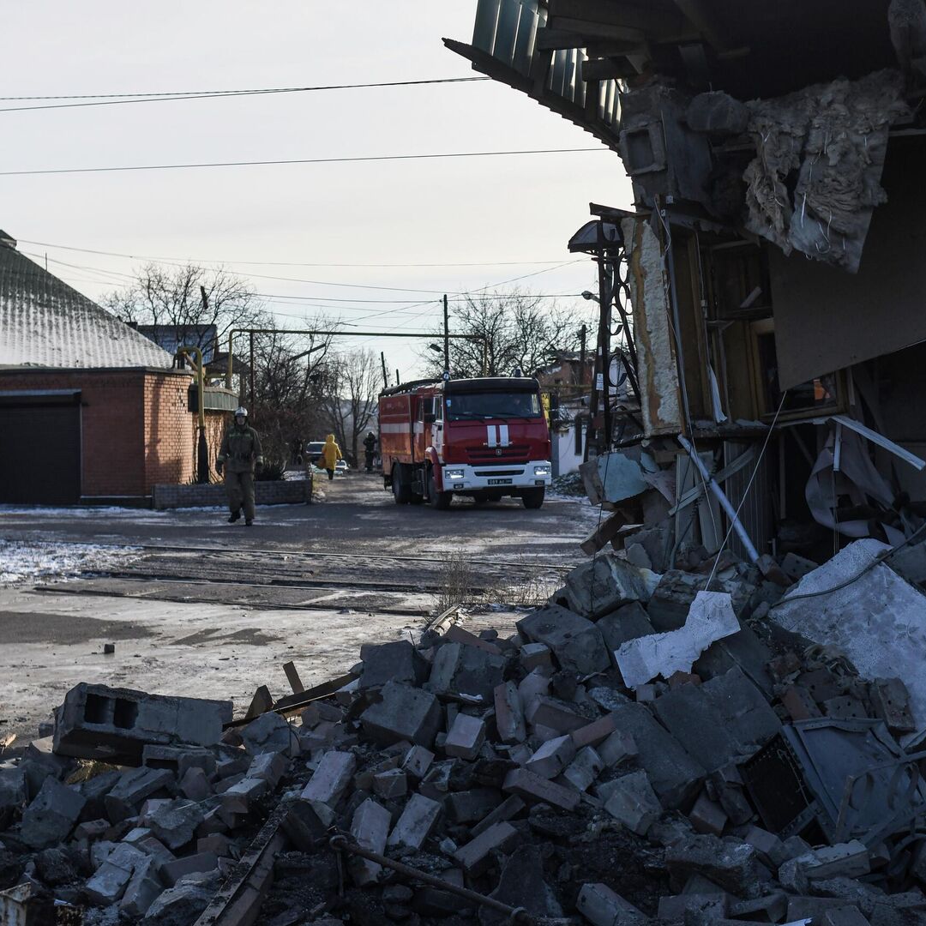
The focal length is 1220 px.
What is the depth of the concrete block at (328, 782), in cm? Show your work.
Edge pixels: (346, 751), (315, 803)
Actual span ≈ 26.2 cm
Span in the image = √((346 − 315)² + (803 − 751)²) = 61 px
Distance from the camera = focal length × actual span / span in the image = 1220 × 26.2 / 61 = 524.0 cm
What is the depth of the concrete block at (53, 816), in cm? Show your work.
Edge pixels: (70, 785), (31, 848)
Actual span ≈ 31.7 cm
Span in the image = √((70 − 31)² + (848 − 785)²) = 74 px
Distance from the camera = focal length × actual span / span in the image = 1220 × 31.7 / 74 = 522.6 cm
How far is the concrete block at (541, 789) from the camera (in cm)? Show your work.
Edge pixels: (505, 776), (579, 803)
Actual span ≈ 33.7 cm
Span in the image = √((579 − 505)² + (803 − 776)²) = 79 px
Distance from the camera = focal length × actual span / span in the image = 1220 × 33.7 / 79 = 520.4 cm
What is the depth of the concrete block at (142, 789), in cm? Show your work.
Edge pixels: (109, 820), (169, 770)
Actual span ≈ 34.8 cm
Span in the image = √((169 − 109)² + (820 − 770)²) = 78 px
Distance from the camera = focal length × actual span / span in the image = 1220 × 34.8 / 78 = 544.3 cm
